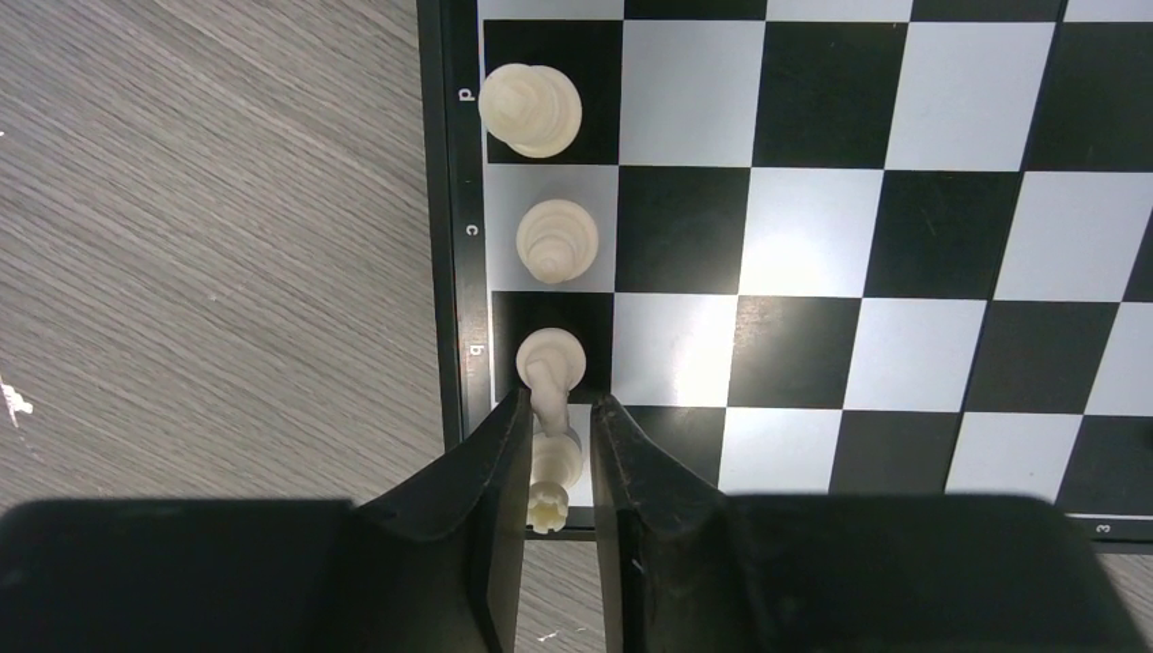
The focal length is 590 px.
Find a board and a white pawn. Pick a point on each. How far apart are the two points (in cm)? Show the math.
Board: at (854, 169), depth ≈ 13.9 cm
White pawn: at (558, 241), depth ≈ 13.9 cm
Offset in the image plane ≈ 7.3 cm
Depth offset = 13.9 - 13.9 = 0.0 cm
Distance = √(offset in the image plane² + depth offset²) = √(7.3² + 0.0²) = 7.3 cm
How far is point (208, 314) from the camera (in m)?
0.17
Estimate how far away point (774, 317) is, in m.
0.15
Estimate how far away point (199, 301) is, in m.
0.17
